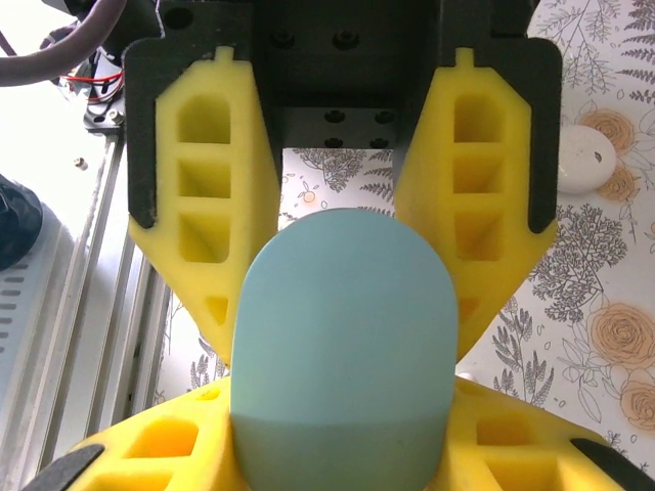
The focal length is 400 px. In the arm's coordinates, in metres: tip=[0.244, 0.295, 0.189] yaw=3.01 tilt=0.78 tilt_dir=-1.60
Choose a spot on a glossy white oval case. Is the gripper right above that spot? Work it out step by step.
Glossy white oval case: at (583, 159)
Going straight down, the gripper lands at: (361, 388)
Offset right in the picture: about 0.156 m
Offset up in the picture: about 0.142 m
Picture right, in the arm's axes = (cos(yaw), sin(yaw)) = (cos(3.01), sin(3.01)) = (-0.991, 0.131)
Picture up, in the arm's axes = (-sin(yaw), cos(yaw)) = (-0.131, -0.991)
Move = offset right * picture right + offset up * picture up = 0.156 * (-0.991, 0.131) + 0.142 * (-0.131, -0.991) = (-0.173, -0.120) m
Target = tip + move = (0.244, 0.295) + (-0.173, -0.120) = (0.071, 0.175) m
Length of the move = sqrt((-0.173)^2 + (-0.120)^2) = 0.211 m
Lined up (within 0.02 m)? 0.211 >= 0.02, so no
